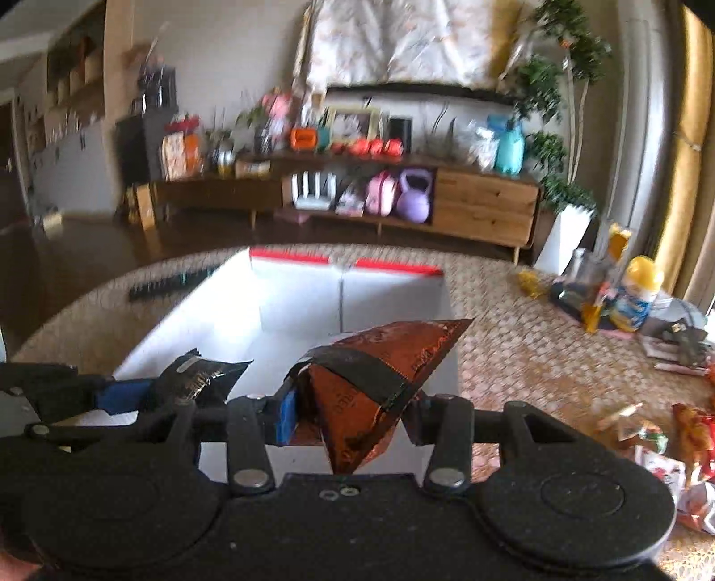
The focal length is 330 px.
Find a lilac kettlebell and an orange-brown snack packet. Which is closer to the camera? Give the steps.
Lilac kettlebell: pixel (413, 204), depth ≈ 155.3 cm
Orange-brown snack packet: pixel (356, 384), depth ≈ 11.1 cm
Depths: 11.1 < 155.3
Closer: orange-brown snack packet
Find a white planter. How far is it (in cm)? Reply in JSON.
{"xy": [567, 233], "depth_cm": 131.9}
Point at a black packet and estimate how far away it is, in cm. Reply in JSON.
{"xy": [197, 378], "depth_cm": 18.5}
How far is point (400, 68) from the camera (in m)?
1.347
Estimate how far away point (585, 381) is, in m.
0.313
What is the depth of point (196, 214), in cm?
222.2
